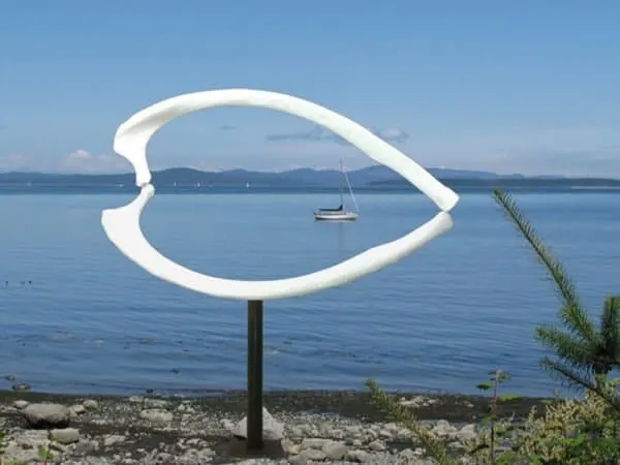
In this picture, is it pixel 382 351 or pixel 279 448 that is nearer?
pixel 279 448

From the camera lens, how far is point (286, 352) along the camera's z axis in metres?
15.7

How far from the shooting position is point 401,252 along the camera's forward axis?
644 cm

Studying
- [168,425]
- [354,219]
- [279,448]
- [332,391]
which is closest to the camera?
[279,448]

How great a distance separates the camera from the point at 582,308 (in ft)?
10.0

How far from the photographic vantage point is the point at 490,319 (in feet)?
64.4

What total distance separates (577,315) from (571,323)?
6 cm

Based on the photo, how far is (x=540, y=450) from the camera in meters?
3.85

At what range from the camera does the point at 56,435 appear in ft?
31.0

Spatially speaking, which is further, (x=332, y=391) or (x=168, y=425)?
(x=332, y=391)

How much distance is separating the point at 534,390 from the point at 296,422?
4.11m

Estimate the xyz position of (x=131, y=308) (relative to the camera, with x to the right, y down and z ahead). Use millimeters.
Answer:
(-3657, 1558, 20719)

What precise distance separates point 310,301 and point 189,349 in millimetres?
6294

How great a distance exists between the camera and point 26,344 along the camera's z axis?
16.8 m

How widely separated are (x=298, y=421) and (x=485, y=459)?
269 inches

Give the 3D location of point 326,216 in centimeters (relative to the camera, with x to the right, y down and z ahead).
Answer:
(103, -103, 6475)

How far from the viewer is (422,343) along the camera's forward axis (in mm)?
16734

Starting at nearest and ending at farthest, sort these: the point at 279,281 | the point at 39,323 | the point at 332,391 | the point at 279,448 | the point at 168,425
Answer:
the point at 279,281 → the point at 279,448 → the point at 168,425 → the point at 332,391 → the point at 39,323

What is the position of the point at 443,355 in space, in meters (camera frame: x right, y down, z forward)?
(2.07, 1.91, 15.62)

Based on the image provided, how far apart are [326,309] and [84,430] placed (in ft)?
36.3

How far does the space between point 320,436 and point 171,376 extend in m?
4.58

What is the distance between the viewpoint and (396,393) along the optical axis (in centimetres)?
1280

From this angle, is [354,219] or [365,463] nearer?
[365,463]
